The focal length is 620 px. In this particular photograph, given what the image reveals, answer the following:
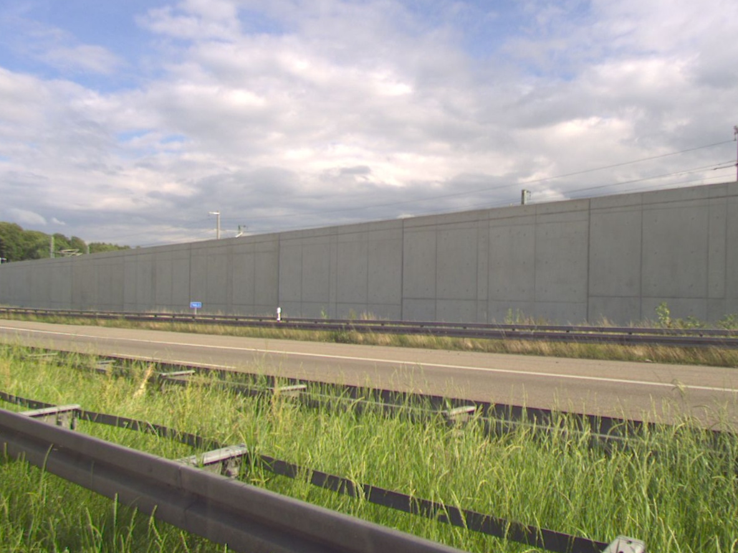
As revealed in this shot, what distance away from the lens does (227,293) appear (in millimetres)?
42213

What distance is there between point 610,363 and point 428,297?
47.1 ft

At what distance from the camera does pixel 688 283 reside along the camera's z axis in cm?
2224

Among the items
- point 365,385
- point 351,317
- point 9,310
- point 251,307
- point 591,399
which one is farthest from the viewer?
point 9,310

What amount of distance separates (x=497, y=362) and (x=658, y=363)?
4.43 metres

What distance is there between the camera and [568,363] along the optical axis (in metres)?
16.5

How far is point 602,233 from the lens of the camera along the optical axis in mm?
24546

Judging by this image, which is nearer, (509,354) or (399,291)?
(509,354)

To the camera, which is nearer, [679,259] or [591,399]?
[591,399]

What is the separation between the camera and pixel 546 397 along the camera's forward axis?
1020 centimetres

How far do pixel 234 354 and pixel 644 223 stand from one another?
15.9 meters

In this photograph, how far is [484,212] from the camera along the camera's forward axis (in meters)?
28.4

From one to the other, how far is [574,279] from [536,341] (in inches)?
260

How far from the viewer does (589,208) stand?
24.9 meters

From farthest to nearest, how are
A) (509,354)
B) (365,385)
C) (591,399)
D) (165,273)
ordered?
(165,273), (509,354), (365,385), (591,399)

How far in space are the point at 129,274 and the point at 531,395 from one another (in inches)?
1839

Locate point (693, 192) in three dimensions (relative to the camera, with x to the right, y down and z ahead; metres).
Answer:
(11.95, -2.99, 22.25)

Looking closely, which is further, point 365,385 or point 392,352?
point 392,352

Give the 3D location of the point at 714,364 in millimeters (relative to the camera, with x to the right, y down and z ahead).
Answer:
(9127, 2268, 15860)

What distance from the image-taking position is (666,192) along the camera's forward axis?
22.9 m

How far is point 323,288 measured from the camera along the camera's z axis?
1409 inches

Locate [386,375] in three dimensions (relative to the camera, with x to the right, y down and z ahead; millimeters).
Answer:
(400, 2156, 13875)

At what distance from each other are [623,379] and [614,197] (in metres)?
13.4
